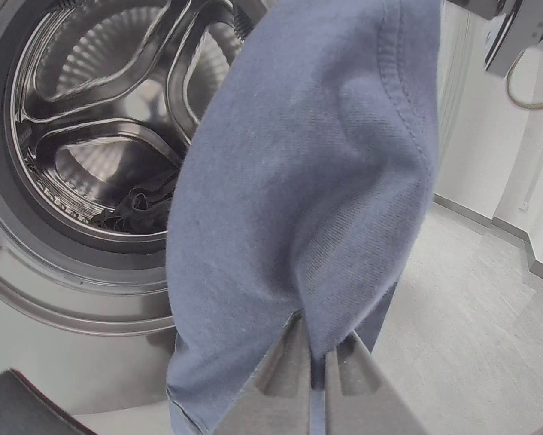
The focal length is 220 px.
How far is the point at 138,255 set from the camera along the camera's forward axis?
0.239 metres

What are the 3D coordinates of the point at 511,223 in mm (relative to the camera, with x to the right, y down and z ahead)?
(2383, 139, 1448)

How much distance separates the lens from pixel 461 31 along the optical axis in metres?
1.013

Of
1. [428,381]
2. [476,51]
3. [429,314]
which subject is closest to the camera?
[428,381]

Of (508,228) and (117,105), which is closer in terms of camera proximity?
(117,105)

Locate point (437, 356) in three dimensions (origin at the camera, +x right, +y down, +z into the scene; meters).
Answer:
(0.436, 0.407, 0.458)

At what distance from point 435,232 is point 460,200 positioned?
0.948 meters

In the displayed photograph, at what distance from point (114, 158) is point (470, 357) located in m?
1.029

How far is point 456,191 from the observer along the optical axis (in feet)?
5.730

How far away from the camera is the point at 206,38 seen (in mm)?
362

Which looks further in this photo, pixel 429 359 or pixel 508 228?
pixel 508 228

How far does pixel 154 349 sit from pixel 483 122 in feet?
8.566

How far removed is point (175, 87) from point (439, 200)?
8.140 ft

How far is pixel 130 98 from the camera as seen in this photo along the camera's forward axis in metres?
0.341

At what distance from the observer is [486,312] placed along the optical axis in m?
0.590

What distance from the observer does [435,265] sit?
88.2cm

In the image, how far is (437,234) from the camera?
47.67 inches

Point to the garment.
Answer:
(313, 147)
